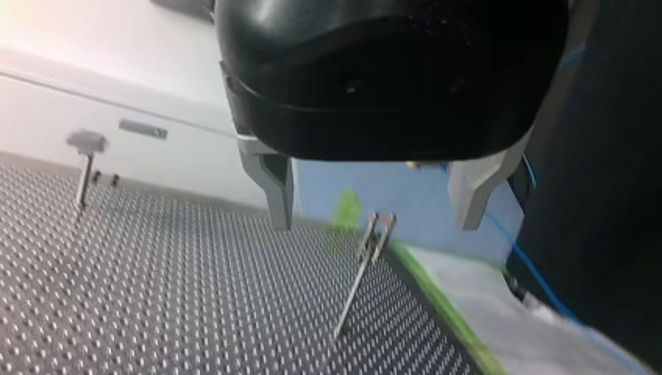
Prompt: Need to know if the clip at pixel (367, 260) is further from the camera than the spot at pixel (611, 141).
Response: No.

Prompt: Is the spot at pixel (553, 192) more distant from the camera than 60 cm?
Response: Yes.

